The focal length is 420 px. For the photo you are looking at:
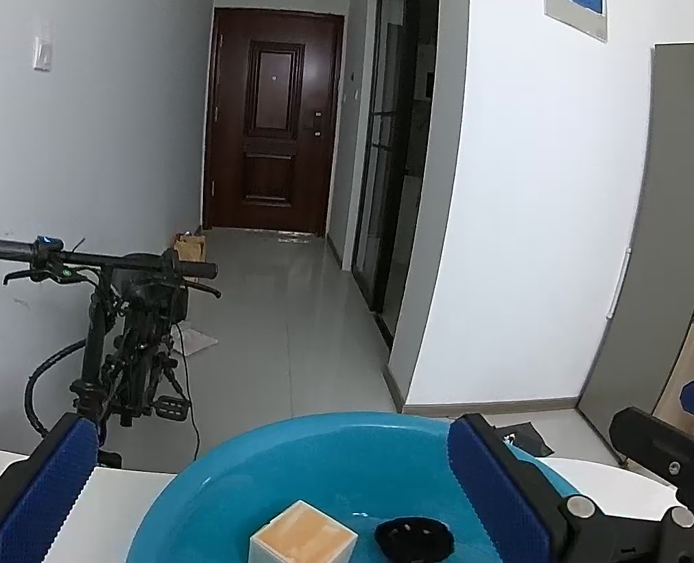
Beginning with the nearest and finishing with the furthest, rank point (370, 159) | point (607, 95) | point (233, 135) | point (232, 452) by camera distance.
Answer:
point (232, 452) < point (607, 95) < point (370, 159) < point (233, 135)

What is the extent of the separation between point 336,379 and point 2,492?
1.894m

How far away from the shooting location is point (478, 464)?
94mm

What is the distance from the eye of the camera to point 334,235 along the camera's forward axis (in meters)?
3.788

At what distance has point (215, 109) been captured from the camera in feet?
11.680

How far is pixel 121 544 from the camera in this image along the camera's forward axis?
0.889 feet

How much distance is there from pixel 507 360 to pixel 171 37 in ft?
8.117

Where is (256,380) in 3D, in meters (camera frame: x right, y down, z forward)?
(-0.390, 0.437, 1.793)

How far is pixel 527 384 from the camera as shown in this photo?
1.770m

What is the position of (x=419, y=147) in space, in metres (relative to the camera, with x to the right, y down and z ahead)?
(0.399, -0.703, 2.143)

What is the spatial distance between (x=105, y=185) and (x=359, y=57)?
2.328m

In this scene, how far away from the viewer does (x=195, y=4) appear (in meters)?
2.512

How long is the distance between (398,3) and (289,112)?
172.2cm

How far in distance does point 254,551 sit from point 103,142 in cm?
158.7

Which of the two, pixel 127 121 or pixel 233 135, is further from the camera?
pixel 233 135

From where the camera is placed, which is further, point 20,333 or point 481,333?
point 481,333

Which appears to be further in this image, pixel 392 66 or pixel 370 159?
pixel 370 159

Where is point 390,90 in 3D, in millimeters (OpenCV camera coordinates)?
(306, -1183, 2433)

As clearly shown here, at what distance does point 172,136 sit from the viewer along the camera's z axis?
2426 millimetres

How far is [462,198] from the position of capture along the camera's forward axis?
1.404 metres

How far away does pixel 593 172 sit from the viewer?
4.701ft

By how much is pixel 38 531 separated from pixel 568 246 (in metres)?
1.776

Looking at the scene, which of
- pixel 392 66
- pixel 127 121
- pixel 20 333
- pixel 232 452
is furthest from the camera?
pixel 392 66
